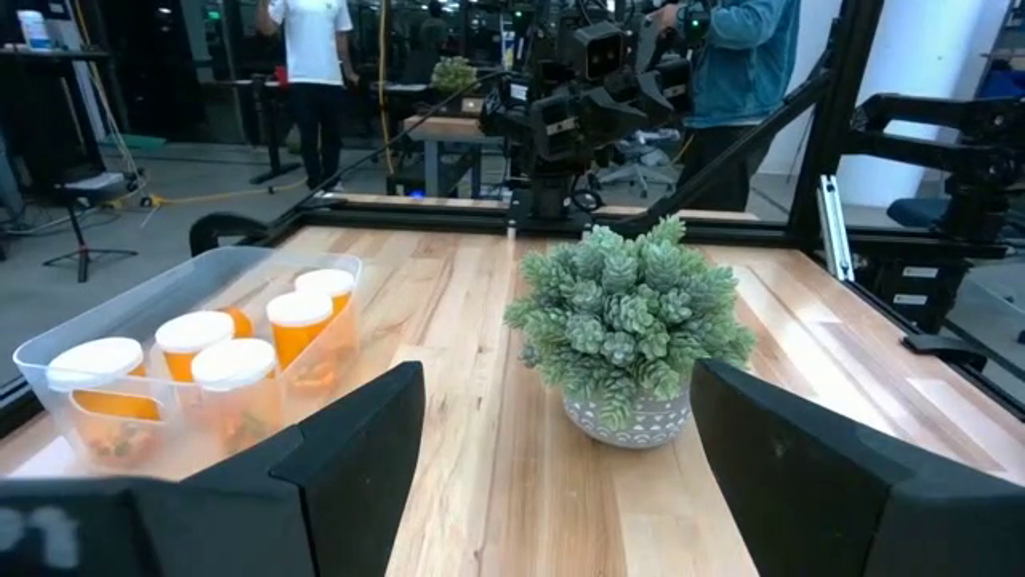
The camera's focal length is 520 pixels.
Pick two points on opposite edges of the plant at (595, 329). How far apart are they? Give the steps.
Actual span ≈ 13.1 cm
Edge pixels: (528, 365), (716, 267)
Apparent span = √((716 − 528)² + (365 − 267)²) = 212 px
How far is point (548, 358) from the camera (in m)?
0.320
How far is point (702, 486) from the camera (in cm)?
31.8
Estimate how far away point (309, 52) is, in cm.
311.6
